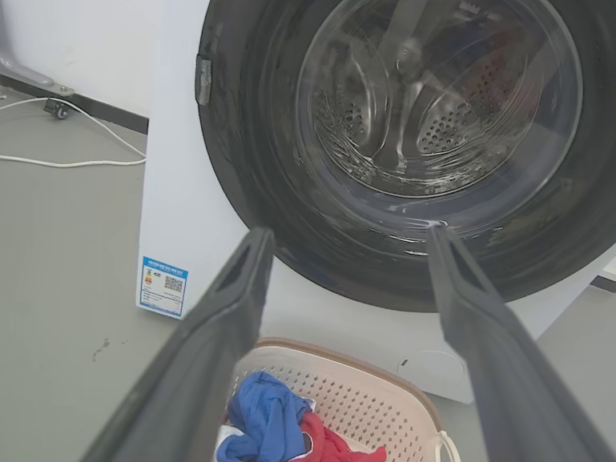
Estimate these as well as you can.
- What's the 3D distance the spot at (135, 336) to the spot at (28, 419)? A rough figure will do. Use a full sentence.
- The 3D distance between the spot at (135, 336) and the spot at (28, 419) comes to 170mm.
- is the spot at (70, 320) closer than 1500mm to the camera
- Yep
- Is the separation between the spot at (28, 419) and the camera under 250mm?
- Nope
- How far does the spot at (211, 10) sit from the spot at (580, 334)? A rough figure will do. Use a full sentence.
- The distance of the spot at (580, 334) from the spot at (211, 10) is about 1127mm.
